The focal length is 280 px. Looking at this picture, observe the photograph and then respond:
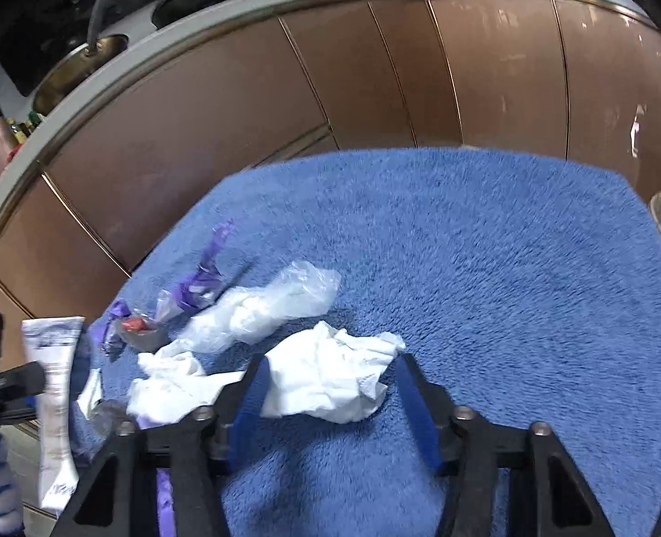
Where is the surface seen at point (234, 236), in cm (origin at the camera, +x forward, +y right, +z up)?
(28.1, -10.1, 3.4)

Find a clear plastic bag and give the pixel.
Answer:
(264,308)

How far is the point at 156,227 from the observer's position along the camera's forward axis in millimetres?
486

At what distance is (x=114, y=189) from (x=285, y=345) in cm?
51.5

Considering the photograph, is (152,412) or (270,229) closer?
(152,412)

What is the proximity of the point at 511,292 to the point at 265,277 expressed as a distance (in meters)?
0.172

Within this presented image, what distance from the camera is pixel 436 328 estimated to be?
0.134 meters

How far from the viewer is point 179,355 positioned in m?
0.135

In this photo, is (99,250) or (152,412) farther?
(99,250)

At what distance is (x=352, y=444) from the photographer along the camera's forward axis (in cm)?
10.9

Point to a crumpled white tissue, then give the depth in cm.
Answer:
(319,390), 10.9 cm

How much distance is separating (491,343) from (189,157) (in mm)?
568

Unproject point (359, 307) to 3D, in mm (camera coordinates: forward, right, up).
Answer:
(162, 17, -23)

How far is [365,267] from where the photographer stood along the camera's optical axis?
0.182 metres

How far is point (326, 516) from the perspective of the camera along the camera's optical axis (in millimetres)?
86

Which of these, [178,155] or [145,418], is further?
[178,155]

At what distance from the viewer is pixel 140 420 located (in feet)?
0.311

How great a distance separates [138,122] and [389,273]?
527 millimetres

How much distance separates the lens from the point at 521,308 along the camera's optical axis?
0.120 m
